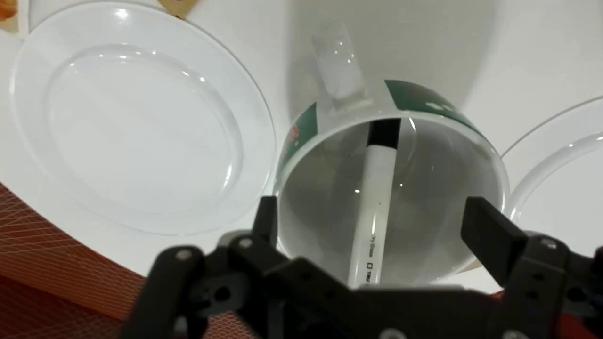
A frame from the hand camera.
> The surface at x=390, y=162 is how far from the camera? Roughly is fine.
0.18 metres
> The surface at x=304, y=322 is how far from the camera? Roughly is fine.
0.08 metres
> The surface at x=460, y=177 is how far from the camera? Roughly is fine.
0.20 metres
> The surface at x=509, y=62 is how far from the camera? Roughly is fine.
0.22 metres
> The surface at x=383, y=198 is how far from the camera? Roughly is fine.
0.18 metres
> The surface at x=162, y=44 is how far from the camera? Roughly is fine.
0.21 metres
